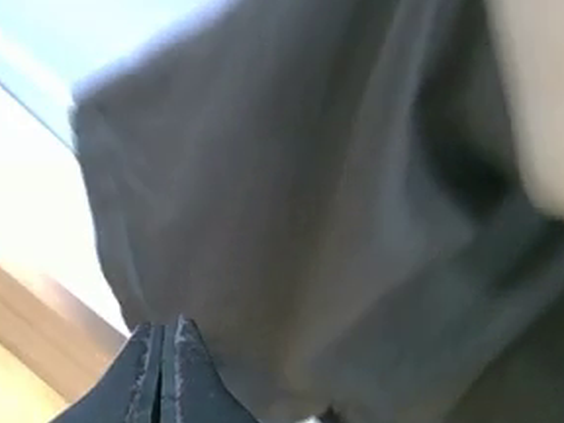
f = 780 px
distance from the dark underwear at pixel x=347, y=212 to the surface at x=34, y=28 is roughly 39.6 centimeters
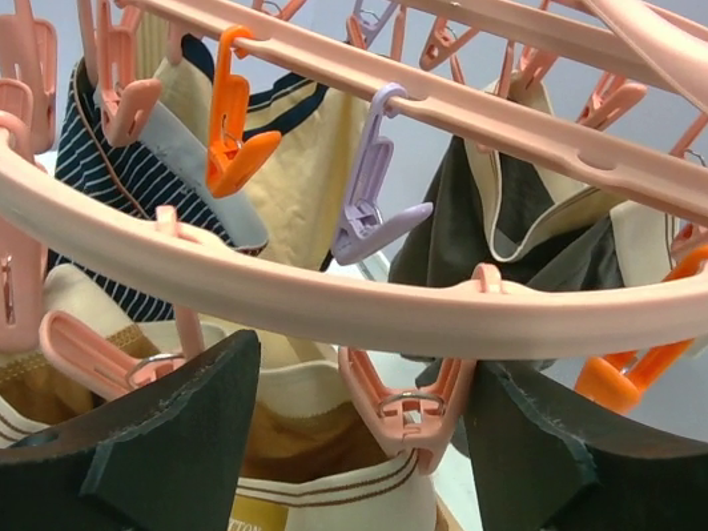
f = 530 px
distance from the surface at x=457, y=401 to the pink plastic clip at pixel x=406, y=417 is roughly 1.5 centimeters
